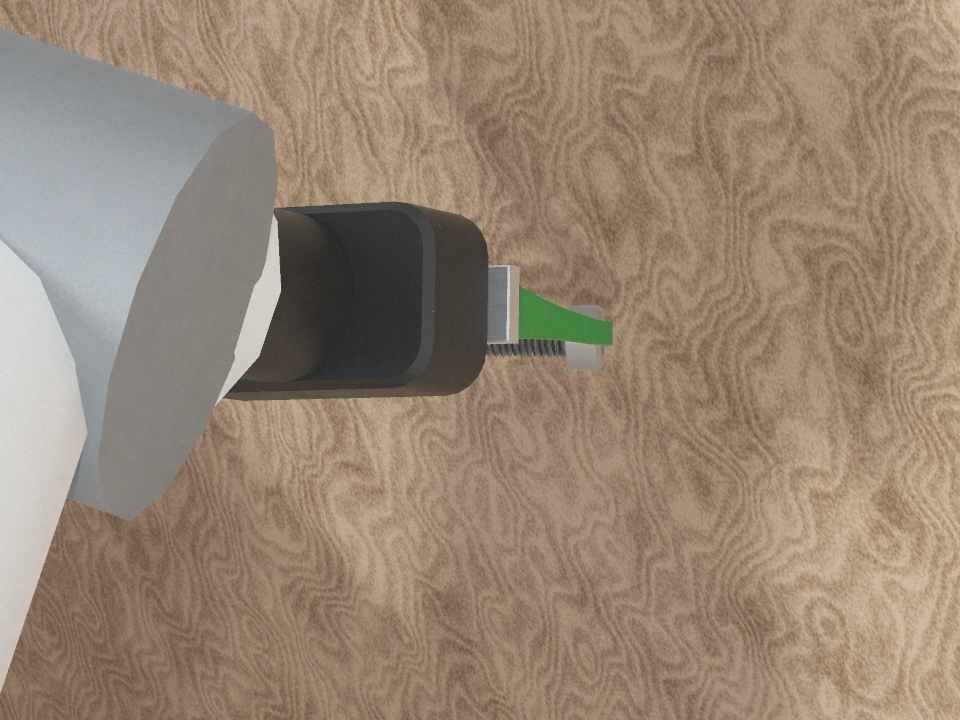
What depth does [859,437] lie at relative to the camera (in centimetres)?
110.7

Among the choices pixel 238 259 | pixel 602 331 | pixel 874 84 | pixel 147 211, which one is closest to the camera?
pixel 147 211

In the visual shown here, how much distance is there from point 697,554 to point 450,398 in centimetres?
13.2

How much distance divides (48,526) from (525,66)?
38.3 centimetres

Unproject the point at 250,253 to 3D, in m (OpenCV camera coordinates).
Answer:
(-0.054, -0.025, 0.929)

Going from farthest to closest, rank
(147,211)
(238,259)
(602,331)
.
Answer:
(602,331), (238,259), (147,211)

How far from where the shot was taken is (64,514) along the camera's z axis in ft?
5.35

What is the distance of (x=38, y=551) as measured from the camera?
82.8 cm

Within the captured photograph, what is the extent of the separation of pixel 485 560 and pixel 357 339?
32.6cm

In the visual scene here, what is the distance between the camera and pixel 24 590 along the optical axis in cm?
81.9

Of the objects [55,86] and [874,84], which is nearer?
[55,86]

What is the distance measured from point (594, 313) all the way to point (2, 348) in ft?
1.03

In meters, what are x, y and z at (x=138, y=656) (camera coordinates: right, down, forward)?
(-0.140, 0.122, 1.622)

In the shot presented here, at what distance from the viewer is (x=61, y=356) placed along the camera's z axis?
2.797 feet

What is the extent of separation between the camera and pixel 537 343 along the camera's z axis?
1126 mm

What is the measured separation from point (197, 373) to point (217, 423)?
550 millimetres

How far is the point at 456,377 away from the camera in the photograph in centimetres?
102.0

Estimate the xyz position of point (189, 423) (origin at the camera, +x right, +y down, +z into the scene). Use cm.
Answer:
(-6.8, 1.5, 92.7)

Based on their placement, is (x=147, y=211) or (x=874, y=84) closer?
(x=147, y=211)

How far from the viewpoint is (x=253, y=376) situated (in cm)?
100.3

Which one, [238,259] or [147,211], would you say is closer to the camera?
[147,211]

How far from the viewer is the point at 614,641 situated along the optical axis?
127.4cm

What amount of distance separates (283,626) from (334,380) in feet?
1.59
